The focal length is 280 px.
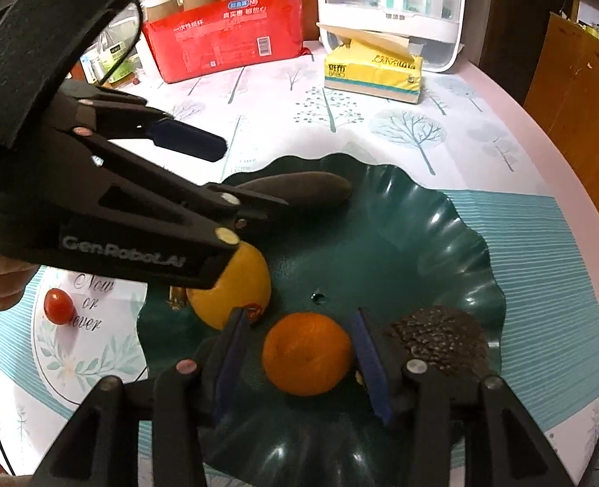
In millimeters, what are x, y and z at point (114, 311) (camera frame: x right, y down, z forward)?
(-153, 56, 185)

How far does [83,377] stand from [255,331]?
15.9cm

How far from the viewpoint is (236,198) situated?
0.345 ft

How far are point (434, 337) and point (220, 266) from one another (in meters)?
0.097

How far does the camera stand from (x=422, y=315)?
123 mm

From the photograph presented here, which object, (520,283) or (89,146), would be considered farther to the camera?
(520,283)

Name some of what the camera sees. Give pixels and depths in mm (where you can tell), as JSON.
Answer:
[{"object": "tabletop", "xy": [344, 113], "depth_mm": 307}, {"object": "tangerine", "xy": [308, 353], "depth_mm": 119}, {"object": "bowl", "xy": [447, 225], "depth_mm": 182}, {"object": "tomato", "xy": [58, 306]}]

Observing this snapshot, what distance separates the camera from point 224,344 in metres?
0.090

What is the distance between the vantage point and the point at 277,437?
12.4cm

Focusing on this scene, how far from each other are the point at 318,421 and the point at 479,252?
151 mm

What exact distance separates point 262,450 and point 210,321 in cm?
8.0

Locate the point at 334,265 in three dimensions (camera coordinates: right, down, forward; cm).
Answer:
(2.4, 1.5, 18.8)

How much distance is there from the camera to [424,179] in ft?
0.779

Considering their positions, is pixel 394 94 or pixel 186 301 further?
pixel 394 94

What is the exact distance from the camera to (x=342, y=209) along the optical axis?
0.688ft

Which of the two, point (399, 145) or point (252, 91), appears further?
point (252, 91)

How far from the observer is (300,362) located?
118mm

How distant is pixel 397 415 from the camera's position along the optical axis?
62 millimetres
